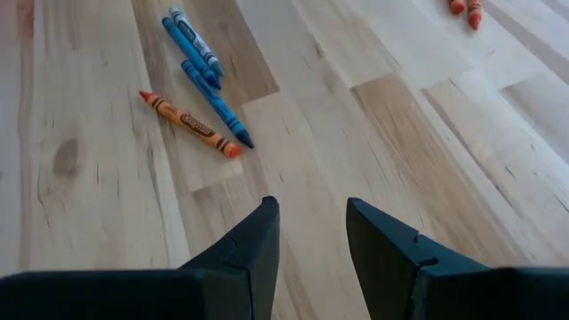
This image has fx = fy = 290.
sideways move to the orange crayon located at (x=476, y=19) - right by 13.1 cm
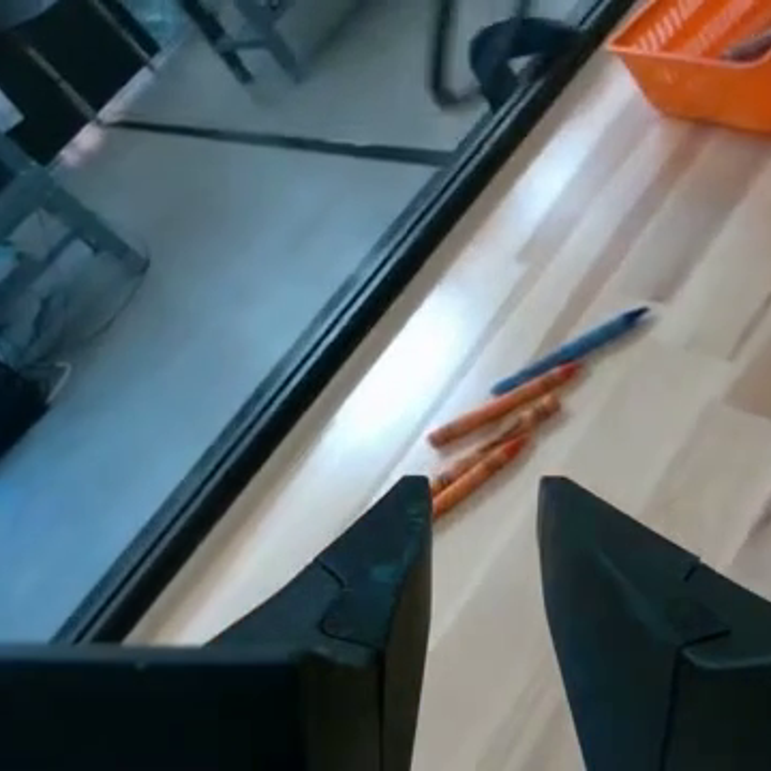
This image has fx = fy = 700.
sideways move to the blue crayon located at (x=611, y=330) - right by 8.5 cm
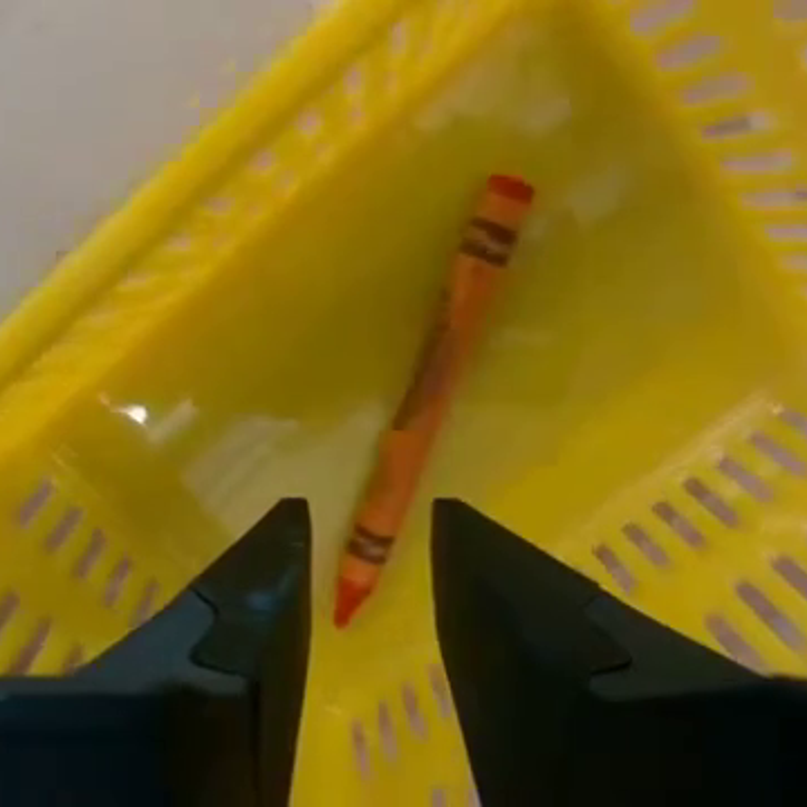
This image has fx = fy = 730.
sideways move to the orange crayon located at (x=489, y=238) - right by 2.1 cm
